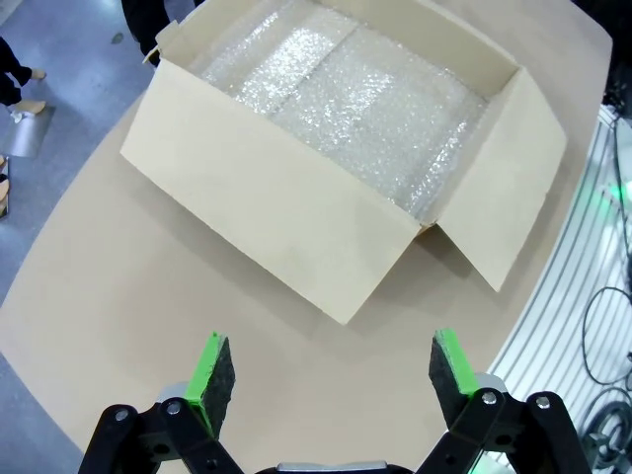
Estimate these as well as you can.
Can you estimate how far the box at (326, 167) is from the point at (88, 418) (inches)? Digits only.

17.3

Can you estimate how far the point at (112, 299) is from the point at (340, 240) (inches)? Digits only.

11.7

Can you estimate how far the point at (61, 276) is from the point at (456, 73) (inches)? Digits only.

24.2

